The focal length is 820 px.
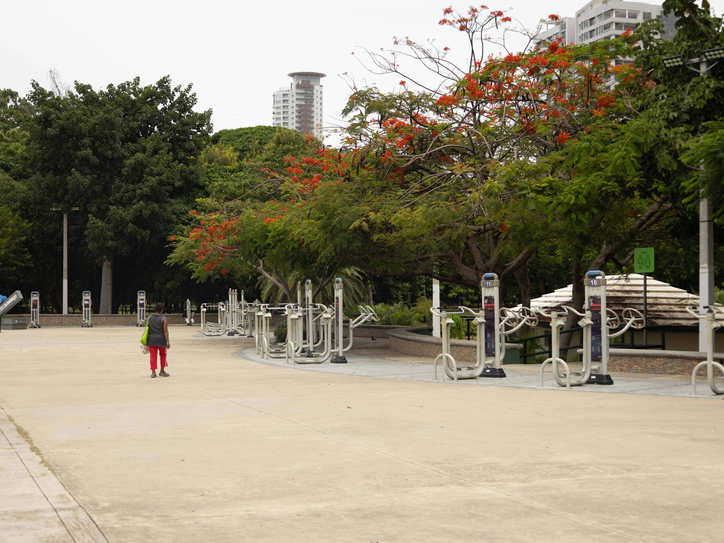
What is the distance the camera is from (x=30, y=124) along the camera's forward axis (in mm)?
45847

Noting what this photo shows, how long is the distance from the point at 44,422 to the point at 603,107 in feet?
41.0

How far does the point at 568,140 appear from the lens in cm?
1696

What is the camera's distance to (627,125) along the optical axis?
15.0m

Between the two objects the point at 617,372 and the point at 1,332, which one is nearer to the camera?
the point at 617,372

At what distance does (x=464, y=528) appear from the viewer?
4940 millimetres

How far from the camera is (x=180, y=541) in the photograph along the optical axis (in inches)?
186

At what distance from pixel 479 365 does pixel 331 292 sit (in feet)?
69.9

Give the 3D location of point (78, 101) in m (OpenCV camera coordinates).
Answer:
(-16.19, -9.71, 47.28)

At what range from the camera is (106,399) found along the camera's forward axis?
38.3 feet

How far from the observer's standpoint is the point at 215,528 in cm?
499

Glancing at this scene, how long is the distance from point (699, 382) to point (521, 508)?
29.5ft

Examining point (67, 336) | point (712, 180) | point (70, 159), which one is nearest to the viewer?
point (712, 180)

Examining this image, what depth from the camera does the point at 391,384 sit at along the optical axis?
13603 mm

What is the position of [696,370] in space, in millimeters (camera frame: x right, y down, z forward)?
(4601, 1366, 11245)

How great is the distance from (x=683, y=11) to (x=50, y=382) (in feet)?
42.7

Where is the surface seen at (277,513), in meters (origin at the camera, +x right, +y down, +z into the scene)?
(-0.55, 1.57, 5.35)

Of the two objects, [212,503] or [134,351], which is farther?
[134,351]

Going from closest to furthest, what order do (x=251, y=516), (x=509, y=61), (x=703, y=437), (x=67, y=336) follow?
1. (x=251, y=516)
2. (x=703, y=437)
3. (x=509, y=61)
4. (x=67, y=336)

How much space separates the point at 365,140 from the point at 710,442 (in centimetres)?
1339

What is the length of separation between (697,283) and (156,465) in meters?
30.4

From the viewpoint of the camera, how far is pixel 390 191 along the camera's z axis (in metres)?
19.7

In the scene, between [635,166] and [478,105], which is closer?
[635,166]
